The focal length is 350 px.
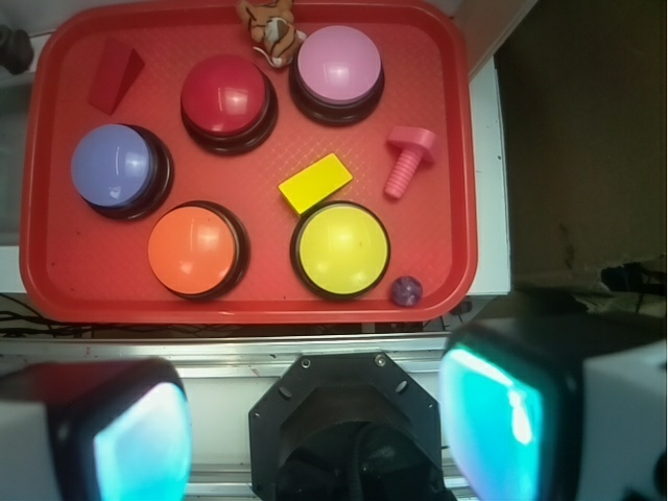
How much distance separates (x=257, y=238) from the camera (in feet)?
1.013

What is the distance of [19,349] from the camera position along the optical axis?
297mm

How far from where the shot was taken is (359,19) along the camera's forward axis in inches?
12.88

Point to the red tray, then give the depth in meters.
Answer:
[63,281], 0.300 meters

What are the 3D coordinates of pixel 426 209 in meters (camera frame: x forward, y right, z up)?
(0.316, 0.101, 0.043)

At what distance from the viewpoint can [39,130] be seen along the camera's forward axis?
0.297 metres

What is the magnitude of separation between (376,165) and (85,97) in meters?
0.287

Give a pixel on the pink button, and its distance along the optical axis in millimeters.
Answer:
(337, 69), 289 millimeters

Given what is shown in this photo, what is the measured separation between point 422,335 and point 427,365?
27 millimetres

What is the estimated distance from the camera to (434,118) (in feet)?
1.059

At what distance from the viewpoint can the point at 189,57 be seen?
1.049 feet

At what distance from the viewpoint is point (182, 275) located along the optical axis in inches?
10.44

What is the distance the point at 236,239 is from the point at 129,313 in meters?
0.115

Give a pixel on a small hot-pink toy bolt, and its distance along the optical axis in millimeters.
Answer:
(405, 159), 295 millimeters

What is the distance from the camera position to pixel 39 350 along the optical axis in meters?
0.298

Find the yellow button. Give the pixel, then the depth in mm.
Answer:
[341,248], 279 mm

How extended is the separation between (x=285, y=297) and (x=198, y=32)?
0.885ft

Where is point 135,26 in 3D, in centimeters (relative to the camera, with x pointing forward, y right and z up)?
(32.0, -18.1, 22.7)
